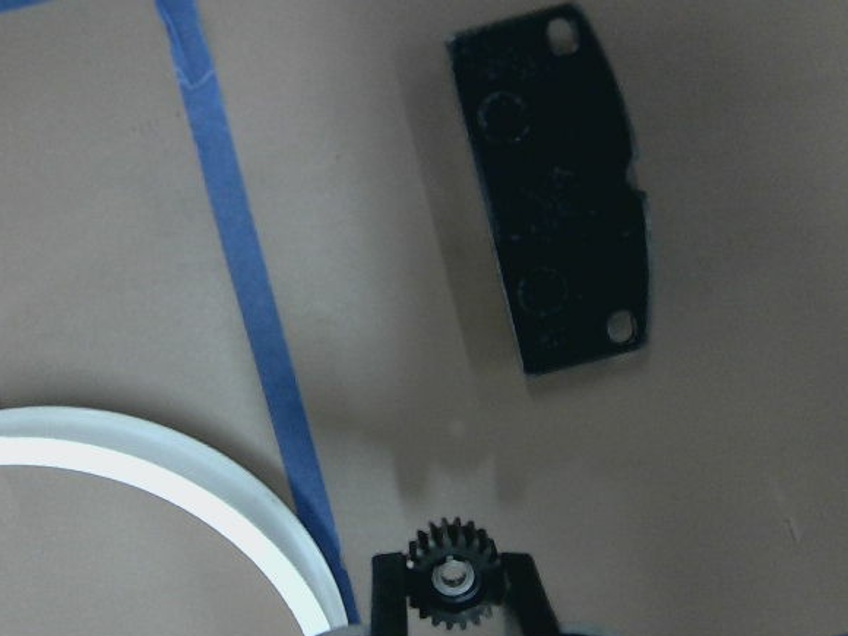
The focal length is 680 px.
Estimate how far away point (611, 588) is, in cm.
20.9
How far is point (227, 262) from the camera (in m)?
0.186
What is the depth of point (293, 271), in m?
0.187
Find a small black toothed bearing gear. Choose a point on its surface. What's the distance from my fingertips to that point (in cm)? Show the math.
Where the fingertips would meet: pixel (451, 596), depth ≈ 16.0 cm
Small black toothed bearing gear: pixel (455, 569), depth ≈ 14.8 cm
Ahead = object depth − fingertip depth = 14.8 − 16.0 = -1.2 cm
Right of the fingertips ≈ 0.0 cm
Down from the fingertips ≈ -1.0 cm
Total distance = √(ahead² + right² + down²) = √((-1.2)² + 0.0² + (-1.0)²) = 1.6 cm
